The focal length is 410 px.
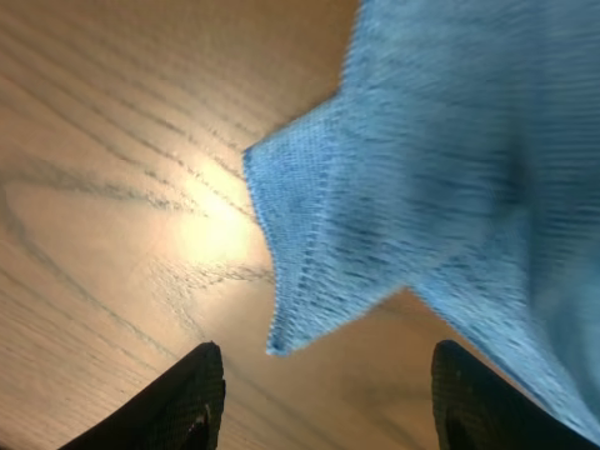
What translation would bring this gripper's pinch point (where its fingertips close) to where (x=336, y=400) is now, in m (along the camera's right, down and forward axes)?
(0.012, 0.045, 0.089)

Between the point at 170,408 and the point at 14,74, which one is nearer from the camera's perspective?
the point at 170,408

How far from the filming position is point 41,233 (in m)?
0.187

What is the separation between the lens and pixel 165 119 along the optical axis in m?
0.156

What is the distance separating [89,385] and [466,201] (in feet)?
0.671

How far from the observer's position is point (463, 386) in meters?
0.073

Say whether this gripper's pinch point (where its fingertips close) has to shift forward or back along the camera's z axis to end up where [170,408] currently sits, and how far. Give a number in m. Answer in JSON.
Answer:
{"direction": "back", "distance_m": 0.028}

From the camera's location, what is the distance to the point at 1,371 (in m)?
0.225

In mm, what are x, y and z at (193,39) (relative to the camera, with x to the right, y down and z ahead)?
(-37, -65, 144)

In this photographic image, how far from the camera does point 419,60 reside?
12.5 cm

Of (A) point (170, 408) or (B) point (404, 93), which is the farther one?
(B) point (404, 93)

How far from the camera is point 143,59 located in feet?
0.493

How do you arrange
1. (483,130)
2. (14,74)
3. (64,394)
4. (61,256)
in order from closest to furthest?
(483,130), (14,74), (61,256), (64,394)

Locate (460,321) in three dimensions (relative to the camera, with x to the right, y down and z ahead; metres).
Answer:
(0.062, 0.037, 0.152)

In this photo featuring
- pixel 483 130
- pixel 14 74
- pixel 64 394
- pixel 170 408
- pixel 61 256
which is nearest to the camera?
pixel 170 408

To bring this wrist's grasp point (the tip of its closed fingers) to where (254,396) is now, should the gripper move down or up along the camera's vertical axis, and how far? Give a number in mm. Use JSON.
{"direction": "down", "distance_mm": 47}

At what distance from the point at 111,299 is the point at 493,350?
167 millimetres

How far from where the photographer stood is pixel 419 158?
13.1cm

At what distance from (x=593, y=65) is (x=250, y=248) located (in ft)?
0.435

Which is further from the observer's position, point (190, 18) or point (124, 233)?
point (124, 233)

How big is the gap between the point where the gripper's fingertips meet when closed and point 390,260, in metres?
0.058

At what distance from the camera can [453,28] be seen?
0.121 m

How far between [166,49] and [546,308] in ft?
0.537

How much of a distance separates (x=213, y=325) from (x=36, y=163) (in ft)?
0.333

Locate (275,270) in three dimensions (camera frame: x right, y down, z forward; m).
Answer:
(-0.010, 0.019, 0.167)

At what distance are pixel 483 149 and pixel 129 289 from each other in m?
0.158

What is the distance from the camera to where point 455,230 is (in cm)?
13.3
